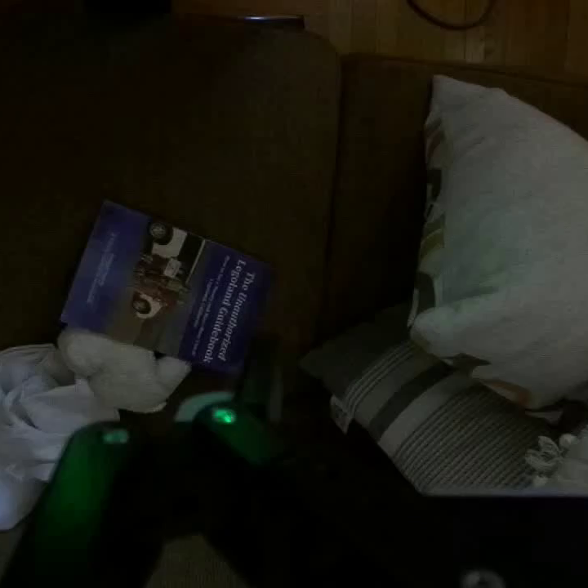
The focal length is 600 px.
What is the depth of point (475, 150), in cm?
73.3
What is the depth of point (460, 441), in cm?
70.5
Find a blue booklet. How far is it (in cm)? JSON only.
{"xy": [167, 287], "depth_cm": 74.7}
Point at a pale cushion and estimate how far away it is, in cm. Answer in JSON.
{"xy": [535, 261], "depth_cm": 60.9}
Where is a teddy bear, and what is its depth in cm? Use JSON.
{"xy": [122, 371], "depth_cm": 70.7}
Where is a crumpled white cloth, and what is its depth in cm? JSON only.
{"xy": [16, 434], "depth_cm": 68.7}
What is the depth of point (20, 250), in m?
0.712
